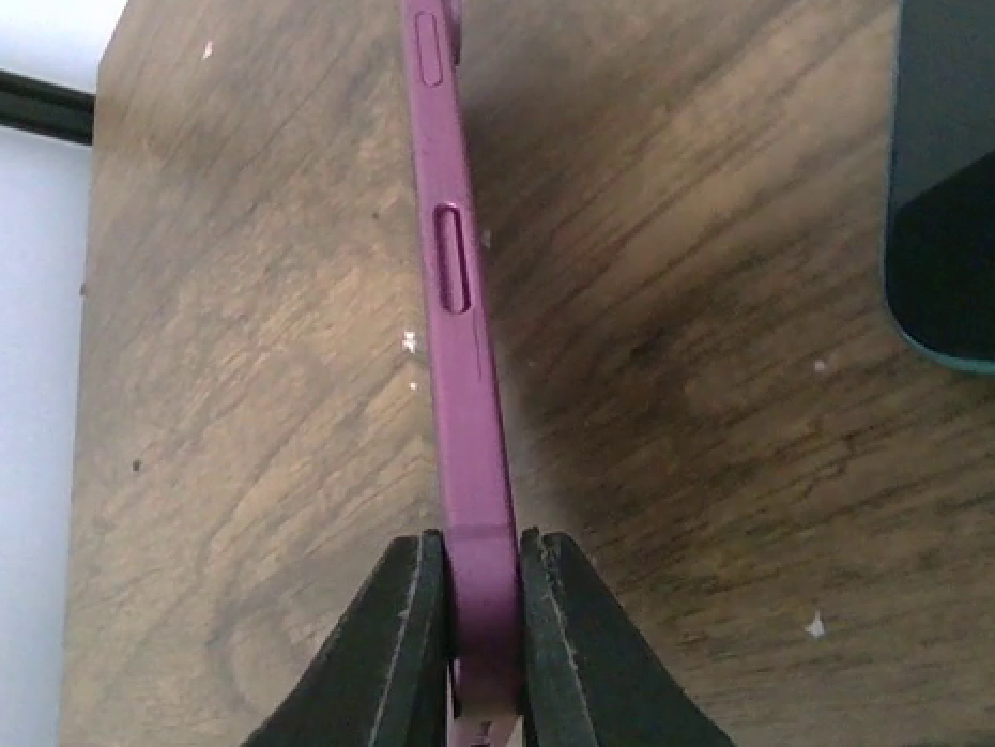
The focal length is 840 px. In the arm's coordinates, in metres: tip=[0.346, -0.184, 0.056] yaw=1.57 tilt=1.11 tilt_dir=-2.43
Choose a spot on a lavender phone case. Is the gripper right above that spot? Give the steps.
Lavender phone case: pixel (473, 469)
Where the gripper would land: (745, 573)
Offset right in the picture: about 0.009 m (measured in the arm's xy plane; from this camera angle, the point appears left of the landing spot)
Offset up in the picture: about 0.012 m
Picture right, in the arm's axes = (cos(yaw), sin(yaw)) = (cos(1.57), sin(1.57)) = (0.001, 1.000)
Picture up, in the arm's axes = (-sin(yaw), cos(yaw)) = (-1.000, 0.001)
Move = offset right * picture right + offset up * picture up = 0.009 * (0.001, 1.000) + 0.012 * (-1.000, 0.001) = (-0.012, 0.009) m
New position = tip + move = (0.346, -0.184) + (-0.012, 0.009) = (0.334, -0.175) m
Distance to move = sqrt((-0.012)^2 + 0.009^2) = 0.015 m
Lined up (within 0.02 m)? 0.015 < 0.02, so yes
